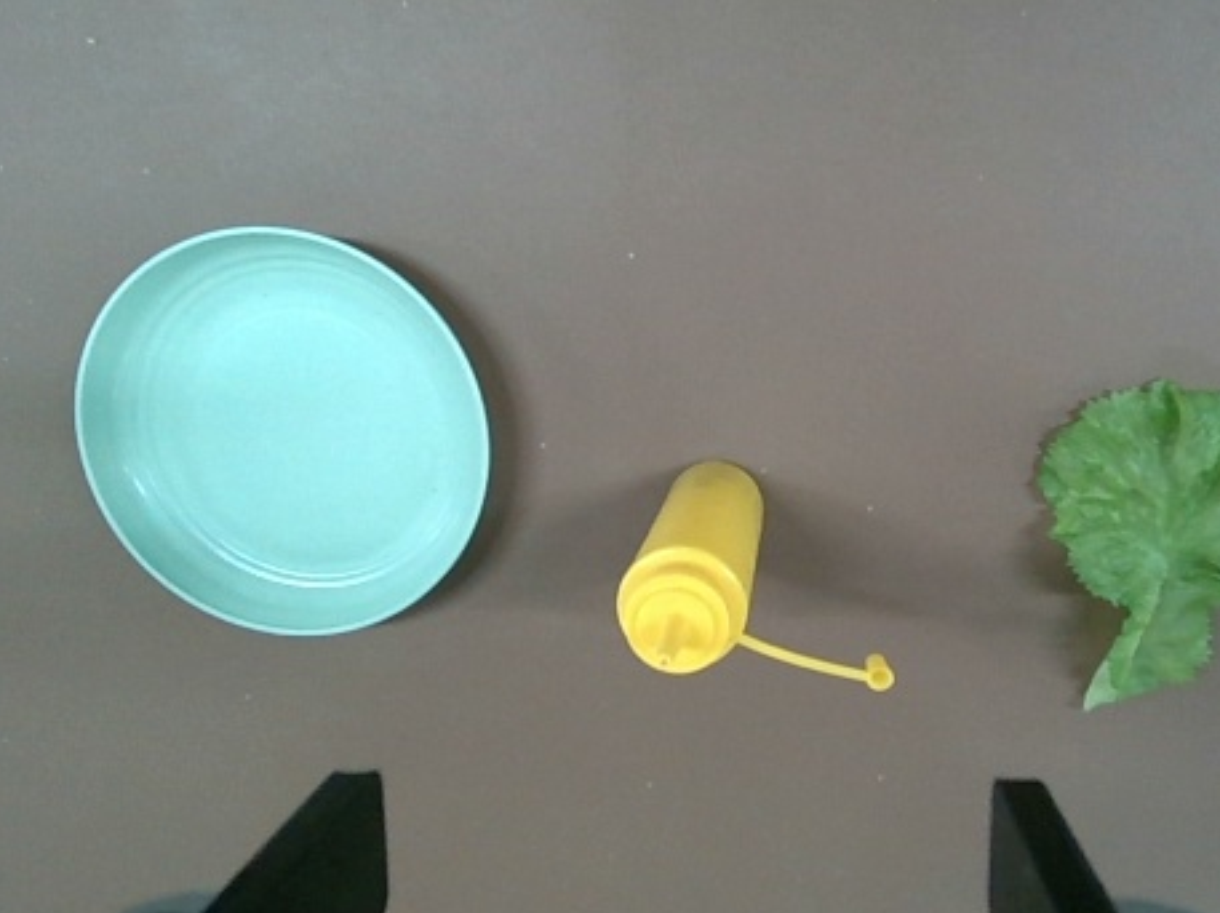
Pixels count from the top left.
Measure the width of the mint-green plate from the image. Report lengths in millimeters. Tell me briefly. Looks like 197 mm.
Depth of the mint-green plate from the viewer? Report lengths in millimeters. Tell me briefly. 502 mm or so.
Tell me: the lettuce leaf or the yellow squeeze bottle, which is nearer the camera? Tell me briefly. The nearer one is the yellow squeeze bottle.
